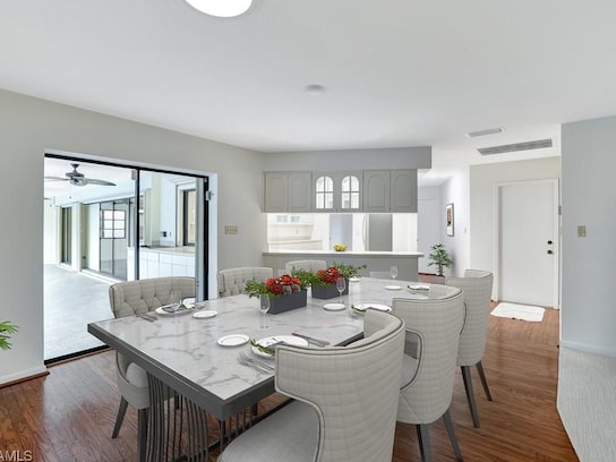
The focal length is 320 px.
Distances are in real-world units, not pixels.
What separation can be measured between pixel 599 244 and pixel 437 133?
2.02m

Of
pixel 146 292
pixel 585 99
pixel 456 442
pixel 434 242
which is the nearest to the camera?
pixel 456 442

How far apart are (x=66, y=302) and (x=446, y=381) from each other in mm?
5335

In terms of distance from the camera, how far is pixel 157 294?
236cm

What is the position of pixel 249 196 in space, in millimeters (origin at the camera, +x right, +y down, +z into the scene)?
(-859, -513, 4828)

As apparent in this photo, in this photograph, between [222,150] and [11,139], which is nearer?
[11,139]

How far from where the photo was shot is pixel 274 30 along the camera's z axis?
1.81m

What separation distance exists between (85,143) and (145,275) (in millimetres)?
1819

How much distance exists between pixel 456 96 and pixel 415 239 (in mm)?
3074

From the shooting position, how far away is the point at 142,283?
2.30 m

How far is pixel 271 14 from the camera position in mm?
1679

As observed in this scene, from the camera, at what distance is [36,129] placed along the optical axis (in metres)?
2.86

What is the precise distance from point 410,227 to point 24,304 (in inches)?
183

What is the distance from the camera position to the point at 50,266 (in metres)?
6.14

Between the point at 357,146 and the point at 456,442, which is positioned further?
the point at 357,146

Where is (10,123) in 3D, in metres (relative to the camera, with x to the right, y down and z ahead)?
(-2.44, -0.88, 2.73)

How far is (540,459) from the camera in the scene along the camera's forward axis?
5.88 ft

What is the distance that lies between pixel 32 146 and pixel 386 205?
12.9 ft

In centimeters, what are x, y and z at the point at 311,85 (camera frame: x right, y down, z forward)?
(3, -114, 253)

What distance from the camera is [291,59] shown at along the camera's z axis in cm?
213

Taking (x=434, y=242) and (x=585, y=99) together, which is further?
(x=434, y=242)

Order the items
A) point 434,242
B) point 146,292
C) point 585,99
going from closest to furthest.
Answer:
1. point 146,292
2. point 585,99
3. point 434,242

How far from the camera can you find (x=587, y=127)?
3274 mm
